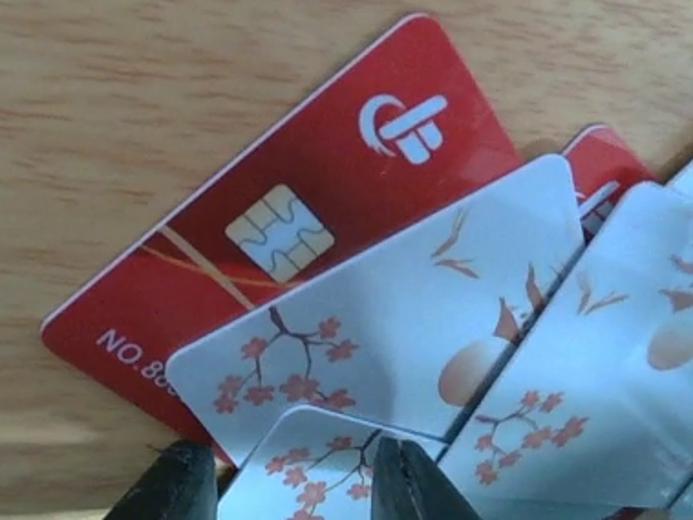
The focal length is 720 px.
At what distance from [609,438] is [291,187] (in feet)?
0.26

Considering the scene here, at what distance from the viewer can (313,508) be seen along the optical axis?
107 mm

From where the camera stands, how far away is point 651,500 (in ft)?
0.46

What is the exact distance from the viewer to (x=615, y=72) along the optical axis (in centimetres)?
8.4

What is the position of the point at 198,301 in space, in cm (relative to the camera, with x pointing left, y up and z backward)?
(1.7, -0.5, -8.0)

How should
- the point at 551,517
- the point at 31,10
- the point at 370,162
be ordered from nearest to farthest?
the point at 31,10 → the point at 370,162 → the point at 551,517

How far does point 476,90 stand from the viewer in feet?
0.25

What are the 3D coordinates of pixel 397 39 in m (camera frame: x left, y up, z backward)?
(-0.005, 0.022, -0.071)

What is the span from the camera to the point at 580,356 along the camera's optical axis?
10.8cm

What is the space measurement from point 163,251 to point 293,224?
0.01 metres

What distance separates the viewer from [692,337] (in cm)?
11.6

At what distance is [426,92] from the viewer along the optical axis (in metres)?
0.07

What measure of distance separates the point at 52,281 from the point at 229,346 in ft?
0.07

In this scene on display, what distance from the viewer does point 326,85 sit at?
71 millimetres

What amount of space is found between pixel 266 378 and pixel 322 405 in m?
0.01

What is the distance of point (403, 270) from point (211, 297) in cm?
2.3

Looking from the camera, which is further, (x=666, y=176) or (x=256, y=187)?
(x=666, y=176)

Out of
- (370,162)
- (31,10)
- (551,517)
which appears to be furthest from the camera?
(551,517)

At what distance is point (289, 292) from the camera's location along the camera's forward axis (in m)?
0.08

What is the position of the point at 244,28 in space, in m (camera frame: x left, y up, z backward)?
(0.010, 0.021, -0.065)

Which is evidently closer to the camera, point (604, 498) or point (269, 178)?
point (269, 178)

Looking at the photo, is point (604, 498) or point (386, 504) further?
point (604, 498)

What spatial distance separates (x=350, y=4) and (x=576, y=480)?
0.10 meters
